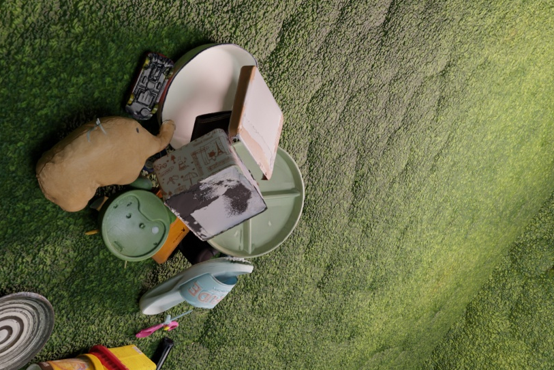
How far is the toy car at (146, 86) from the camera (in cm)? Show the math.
Edge pixels: (162, 54), (136, 119)
Physical size parallel to the image plane ≈ 10.7 cm
Size in the image = √((162 − 136)² + (119 − 54)²) = 70 px
Focal length ≈ 630 px
Distance = focal length × physical size / size in the image = 630 × 10.7 / 70 = 96.3 cm
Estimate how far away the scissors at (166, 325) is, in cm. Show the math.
Edge pixels: (135, 336), (192, 310)
Physical size parallel to the image plane ≈ 12.7 cm
Size in the image = √((192 − 135)² + (336 − 310)²) = 63 px
Distance = focal length × physical size / size in the image = 630 × 12.7 / 63 = 127.0 cm
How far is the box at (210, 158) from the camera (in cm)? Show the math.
Edge pixels: (278, 107), (177, 216)
Physical size parallel to the image plane ≈ 24.2 cm
Size in the image = √((278 − 177)² + (216 − 107)²) = 149 px
Distance = focal length × physical size / size in the image = 630 × 24.2 / 149 = 102.3 cm
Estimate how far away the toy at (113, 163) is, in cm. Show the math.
Edge pixels: (42, 193), (173, 121)
Physical size parallel to the image plane ≈ 22.3 cm
Size in the image = √((173 − 42)² + (193 − 121)²) = 149 px
Distance = focal length × physical size / size in the image = 630 × 22.3 / 149 = 94.3 cm
